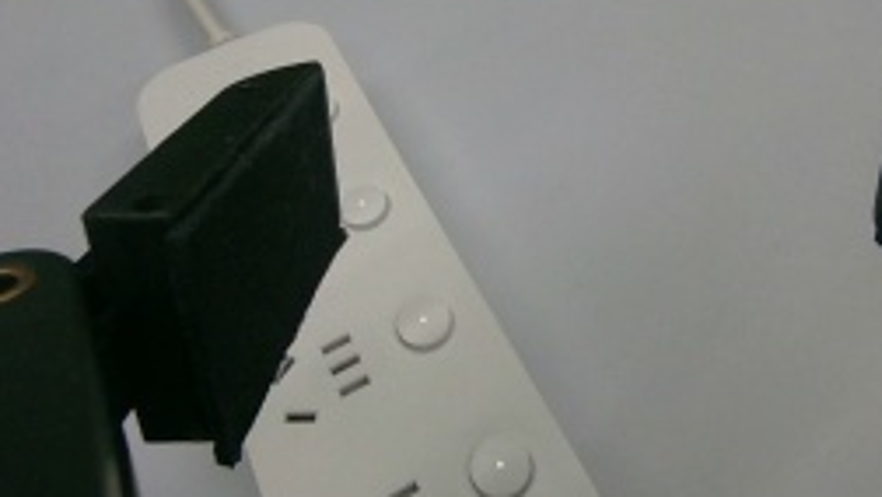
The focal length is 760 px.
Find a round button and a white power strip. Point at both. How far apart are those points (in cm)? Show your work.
Round button: at (502, 467), depth ≈ 17.4 cm
White power strip: at (411, 449), depth ≈ 17.9 cm
Difference in the image plane ≈ 2.2 cm
Depth difference = 17.9 − 17.4 = 0.5 cm
Straight-line distance = √(difference in the image plane² + depth difference²) = √(2.2² + 0.5²) = 2.3 cm
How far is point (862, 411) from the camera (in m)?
0.215
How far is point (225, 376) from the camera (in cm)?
7.7
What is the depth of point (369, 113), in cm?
24.3
